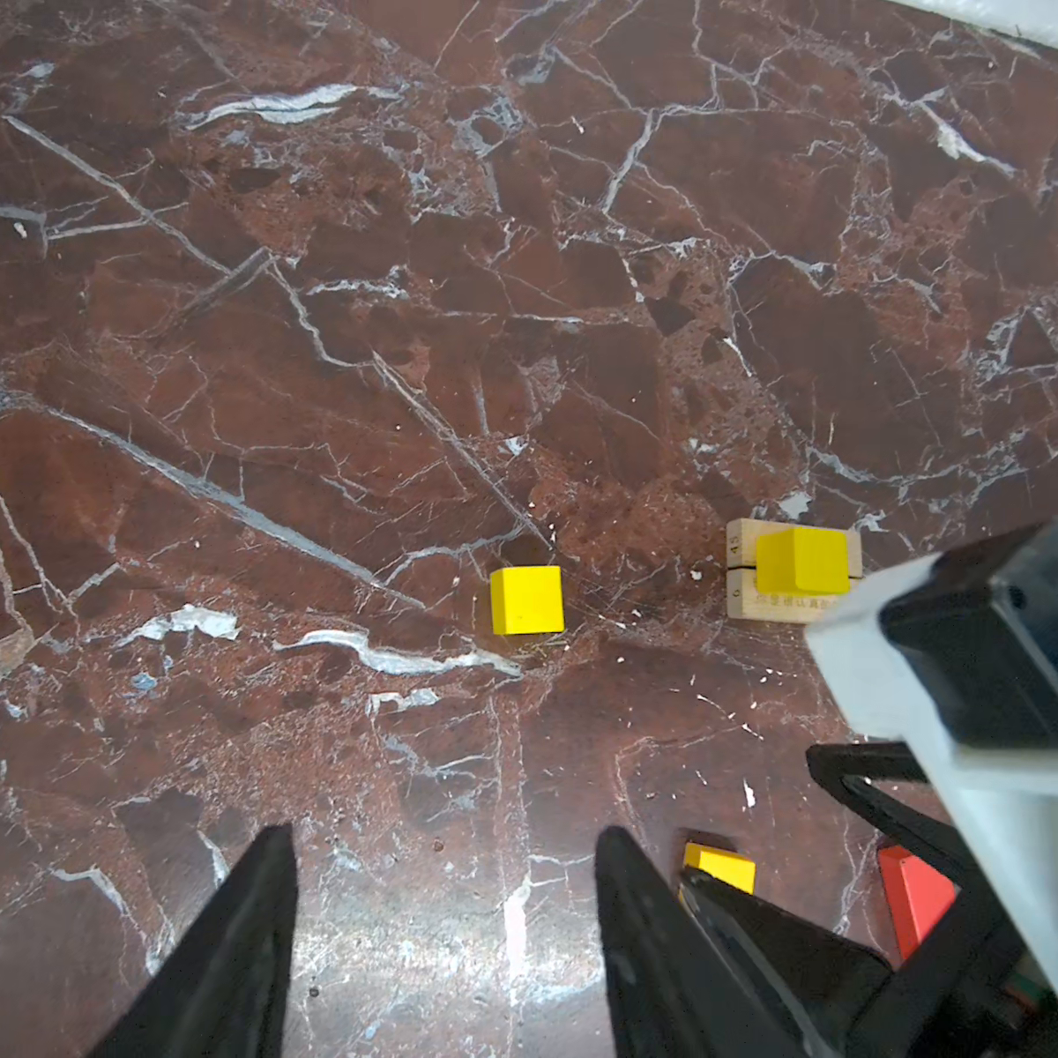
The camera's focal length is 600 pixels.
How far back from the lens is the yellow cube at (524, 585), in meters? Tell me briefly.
0.292 m.
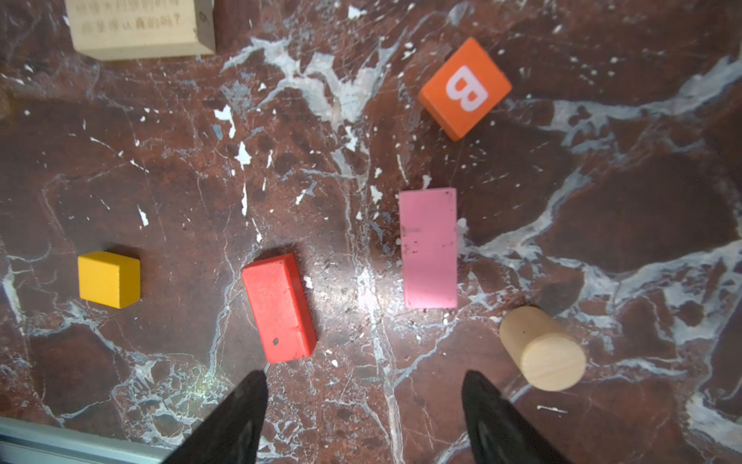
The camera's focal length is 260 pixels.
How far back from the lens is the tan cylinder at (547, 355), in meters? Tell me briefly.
0.126 m.
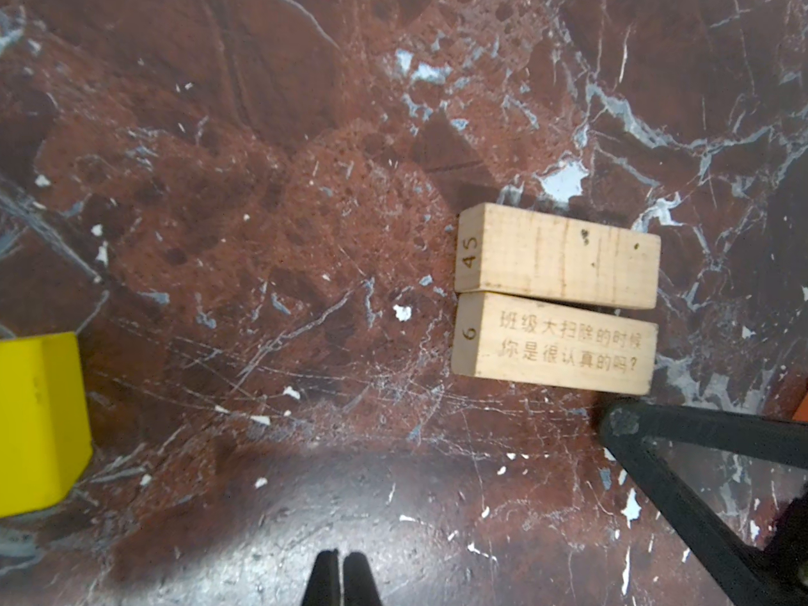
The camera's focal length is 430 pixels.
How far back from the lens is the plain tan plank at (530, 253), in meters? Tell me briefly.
0.136 m.
